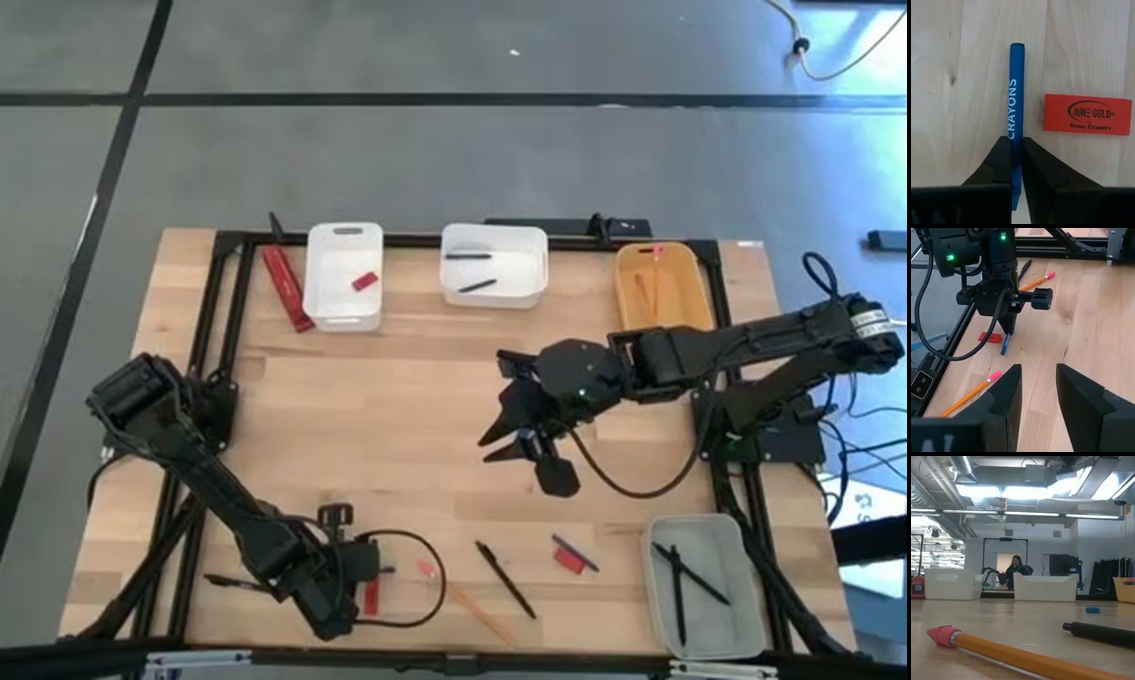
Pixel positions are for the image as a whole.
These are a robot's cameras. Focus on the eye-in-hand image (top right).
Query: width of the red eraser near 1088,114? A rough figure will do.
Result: 0.02 meters.
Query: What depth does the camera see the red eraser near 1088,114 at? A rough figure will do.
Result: 0.10 meters.
